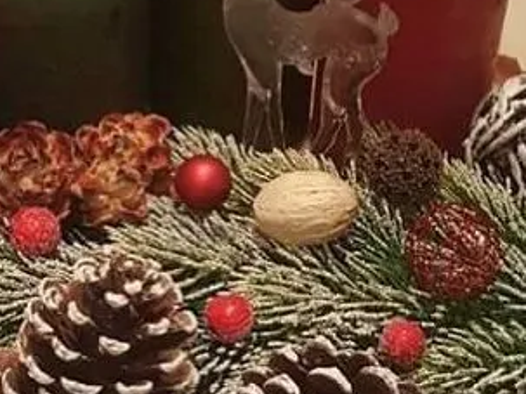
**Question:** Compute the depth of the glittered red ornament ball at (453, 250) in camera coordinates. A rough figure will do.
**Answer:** approx. 755 millimetres

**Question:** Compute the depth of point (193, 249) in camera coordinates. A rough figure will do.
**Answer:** approx. 775 millimetres

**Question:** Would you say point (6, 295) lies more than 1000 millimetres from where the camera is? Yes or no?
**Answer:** no

